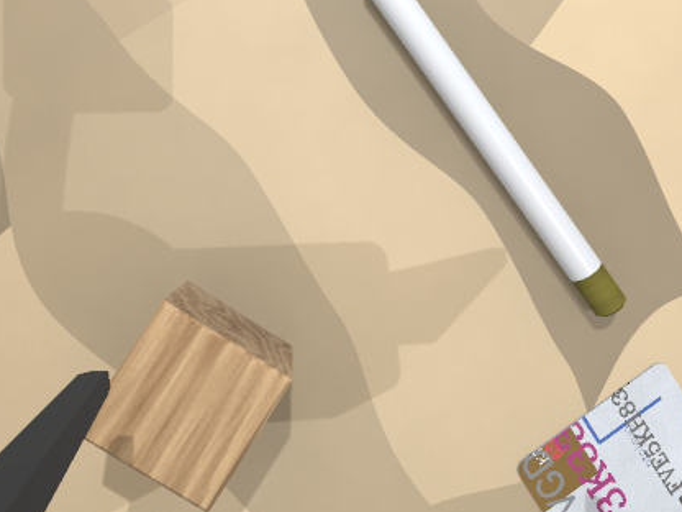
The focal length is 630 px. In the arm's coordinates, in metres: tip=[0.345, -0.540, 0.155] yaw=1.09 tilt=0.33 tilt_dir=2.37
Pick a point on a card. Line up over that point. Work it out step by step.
Card: at (645, 484)
Where the gripper would land: (367, 307)
Offset right in the image: about 0.081 m
Offset up in the image: about -0.053 m
Image right, in the arm's axes = (cos(yaw), sin(yaw)) = (cos(1.09), sin(1.09)) = (0.462, 0.887)
Image up, in the arm's axes = (-sin(yaw), cos(yaw)) = (-0.887, 0.462)
Move = offset right * image right + offset up * image up = 0.081 * (0.462, 0.887) + (-0.053) * (-0.887, 0.462) = (0.084, 0.047) m
Goal = tip + move = (0.345, -0.540) + (0.084, 0.047) = (0.429, -0.493) m
Length of the move = sqrt(0.084^2 + 0.047^2) = 0.096 m
Lined up already (within 0.02 m)? 0.096 >= 0.02, so no
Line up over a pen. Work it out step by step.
Pen: at (486, 130)
Where the gripper would land: (367, 307)
Offset right in the image: about 0.032 m
Offset up in the image: about 0.049 m
Image right, in the arm's axes = (cos(yaw), sin(yaw)) = (cos(1.09), sin(1.09)) = (0.462, 0.887)
Image up, in the arm's axes = (-sin(yaw), cos(yaw)) = (-0.887, 0.462)
Move = offset right * image right + offset up * image up = 0.032 * (0.462, 0.887) + 0.049 * (-0.887, 0.462) = (-0.029, 0.051) m
Goal = tip + move = (0.345, -0.540) + (-0.029, 0.051) = (0.316, -0.489) m
Length of the move = sqrt((-0.029)^2 + 0.051^2) = 0.059 m
Lined up already (within 0.02 m)? 0.059 >= 0.02, so no
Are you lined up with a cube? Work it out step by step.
Cube: at (192, 394)
Where the gripper would land: (367, 307)
Offset right in the image: about -0.044 m
Offset up in the image: about -0.011 m
Image right, in the arm's axes = (cos(yaw), sin(yaw)) = (cos(1.09), sin(1.09)) = (0.462, 0.887)
Image up, in the arm's axes = (-sin(yaw), cos(yaw)) = (-0.887, 0.462)
Move = offset right * image right + offset up * image up = -0.044 * (0.462, 0.887) + (-0.011) * (-0.887, 0.462) = (-0.011, -0.044) m
Goal = tip + move = (0.345, -0.540) + (-0.011, -0.044) = (0.334, -0.584) m
Length of the move = sqrt((-0.011)^2 + (-0.044)^2) = 0.045 m
Lined up (within 0.02 m)? 0.045 >= 0.02, so no
